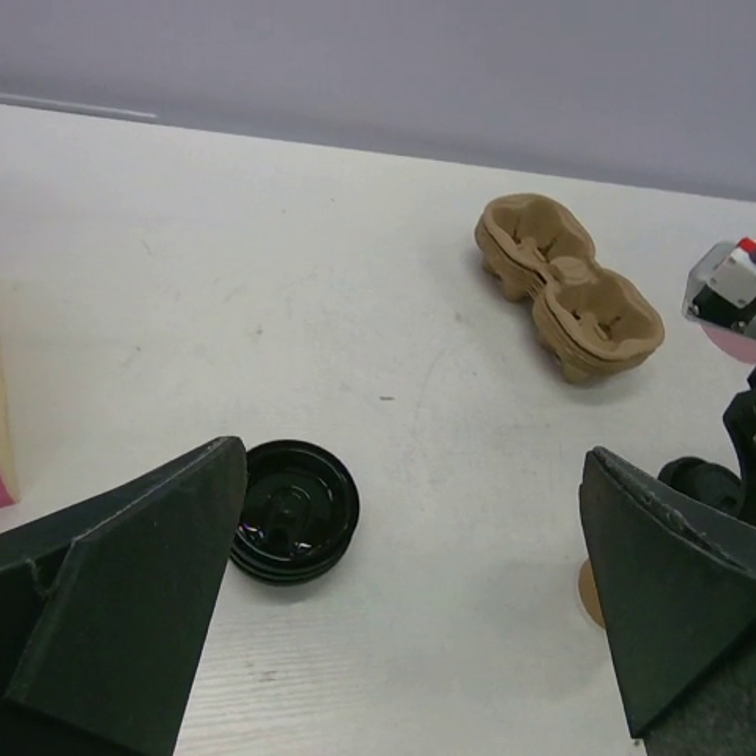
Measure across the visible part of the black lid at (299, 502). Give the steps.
Physical size ≈ 9.1 cm
Opposite edges: (286, 584), (310, 444)
Apparent size = sqrt((310 - 286)^2 + (584 - 444)^2) = 142 px
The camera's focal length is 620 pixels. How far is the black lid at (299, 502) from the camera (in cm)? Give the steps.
Depth = focal length * physical size / apparent size = 620 * 9.1 / 142 = 39.7 cm
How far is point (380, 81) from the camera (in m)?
0.709
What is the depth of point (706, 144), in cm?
86.3
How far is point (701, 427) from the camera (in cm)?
60.1
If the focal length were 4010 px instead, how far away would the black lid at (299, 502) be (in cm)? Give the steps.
Depth = focal length * physical size / apparent size = 4010 * 9.1 / 142 = 257.0 cm
